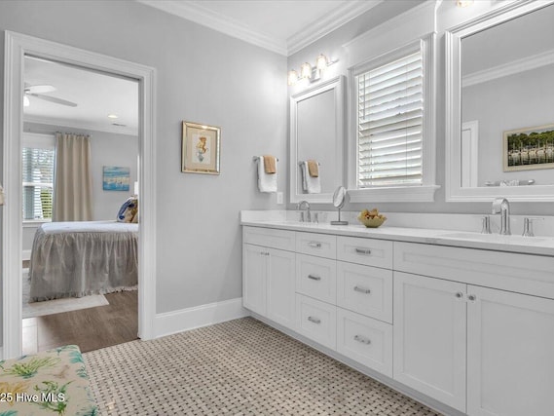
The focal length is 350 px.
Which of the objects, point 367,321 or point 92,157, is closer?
point 367,321

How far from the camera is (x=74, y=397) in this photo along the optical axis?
995mm

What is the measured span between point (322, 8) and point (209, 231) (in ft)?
7.04

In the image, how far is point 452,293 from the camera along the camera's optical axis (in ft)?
5.24

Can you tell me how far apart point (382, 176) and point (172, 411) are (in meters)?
2.08

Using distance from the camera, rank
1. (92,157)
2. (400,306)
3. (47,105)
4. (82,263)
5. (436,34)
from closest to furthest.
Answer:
(400,306) < (436,34) < (82,263) < (47,105) < (92,157)

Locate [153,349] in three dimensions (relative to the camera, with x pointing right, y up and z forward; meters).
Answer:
(-0.91, -1.04, 2.57)

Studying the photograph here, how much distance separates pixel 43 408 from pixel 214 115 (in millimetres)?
2557

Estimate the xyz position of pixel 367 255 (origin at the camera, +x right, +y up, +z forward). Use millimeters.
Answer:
(535, -282, 2018)

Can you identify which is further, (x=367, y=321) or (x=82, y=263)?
(x=82, y=263)

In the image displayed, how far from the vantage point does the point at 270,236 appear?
286cm

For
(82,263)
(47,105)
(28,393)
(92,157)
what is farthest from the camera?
(92,157)

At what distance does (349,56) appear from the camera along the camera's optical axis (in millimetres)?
2905

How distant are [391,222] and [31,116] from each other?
6.78 metres

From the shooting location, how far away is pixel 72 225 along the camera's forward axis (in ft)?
15.3

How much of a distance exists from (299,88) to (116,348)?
2763 millimetres

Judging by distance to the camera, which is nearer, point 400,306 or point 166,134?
point 400,306

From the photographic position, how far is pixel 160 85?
2.81 metres

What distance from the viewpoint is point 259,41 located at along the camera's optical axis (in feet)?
10.9

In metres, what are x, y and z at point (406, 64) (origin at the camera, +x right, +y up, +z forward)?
(0.94, 1.04, 2.48)

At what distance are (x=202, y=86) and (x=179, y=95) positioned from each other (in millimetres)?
236

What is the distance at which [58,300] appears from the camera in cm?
389

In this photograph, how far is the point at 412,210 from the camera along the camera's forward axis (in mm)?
2458
